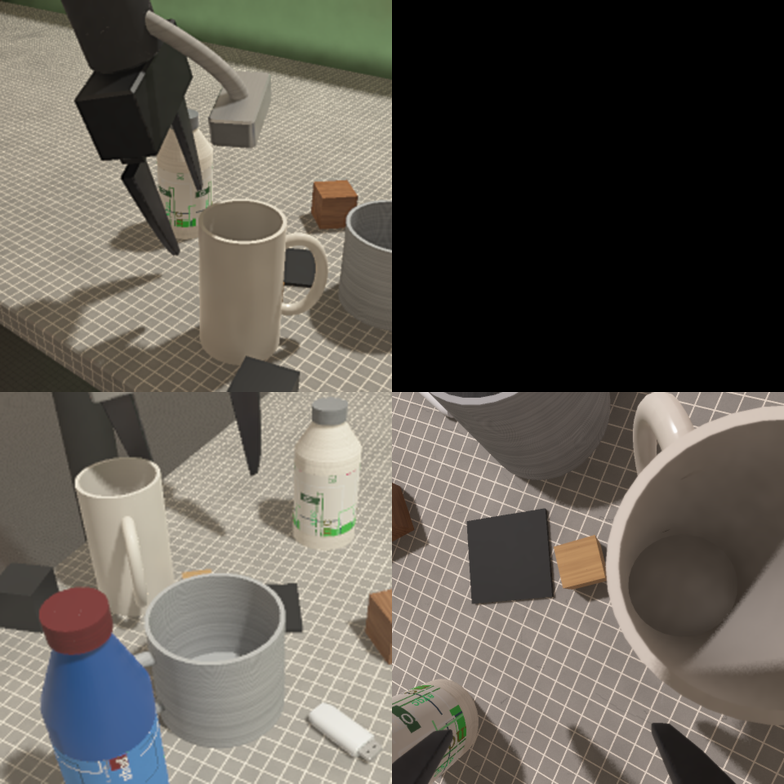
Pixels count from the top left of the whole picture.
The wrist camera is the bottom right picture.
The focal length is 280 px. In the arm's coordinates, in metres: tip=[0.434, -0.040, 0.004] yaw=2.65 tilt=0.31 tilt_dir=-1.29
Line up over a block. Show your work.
Block: at (581, 562)
Where the gripper would land: (583, 679)
Gap right in the image ~ 0.006 m
Gap up in the image ~ 0.074 m
Image right, in the arm's axes = (cos(yaw), sin(yaw)) = (cos(2.65), sin(2.65)) = (-0.882, 0.472)
Image up, in the arm's axes = (-sin(yaw), cos(yaw)) = (-0.472, -0.882)
Move = gap right * image right + gap up * image up = 0.006 * (-0.882, 0.472) + 0.074 * (-0.472, -0.882) = (-0.040, -0.062) m
New position = tip + move = (0.434, -0.040) + (-0.040, -0.062) = (0.394, -0.102) m
Length of the move = sqrt((-0.040)**2 + (-0.062)**2) = 0.074 m
Already lined up (within 0.02 m)? 0.074 >= 0.02, so no
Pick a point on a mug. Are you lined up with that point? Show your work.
Mug: at (768, 560)
Where the gripper would land: (583, 679)
Gap right in the image ~ 0.092 m
Gap up in the image ~ 0.066 m
Image right, in the arm's axes = (cos(yaw), sin(yaw)) = (cos(2.65), sin(2.65)) = (-0.882, 0.472)
Image up, in the arm's axes = (-sin(yaw), cos(yaw)) = (-0.472, -0.882)
Move = gap right * image right + gap up * image up = 0.092 * (-0.882, 0.472) + 0.066 * (-0.472, -0.882) = (-0.112, -0.015) m
New position = tip + move = (0.434, -0.040) + (-0.112, -0.015) = (0.322, -0.055) m
Length of the move = sqrt((-0.112)**2 + (-0.015)**2) = 0.113 m
Lined up (within 0.02 m)? 0.113 >= 0.02, so no
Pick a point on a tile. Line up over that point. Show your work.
Tile: at (510, 557)
Where the gripper would land: (583, 679)
Gap right in the image ~ -0.047 m
Gap up in the image ~ 0.084 m
Image right, in the arm's axes = (cos(yaw), sin(yaw)) = (cos(2.65), sin(2.65)) = (-0.882, 0.472)
Image up, in the arm's axes = (-sin(yaw), cos(yaw)) = (-0.472, -0.882)
Move = gap right * image right + gap up * image up = -0.047 * (-0.882, 0.472) + 0.084 * (-0.472, -0.882) = (0.002, -0.096) m
New position = tip + move = (0.434, -0.040) + (0.002, -0.096) = (0.436, -0.136) m
Length of the move = sqrt(0.002**2 + (-0.096)**2) = 0.096 m
Already lined up (within 0.02 m)? 0.096 >= 0.02, so no
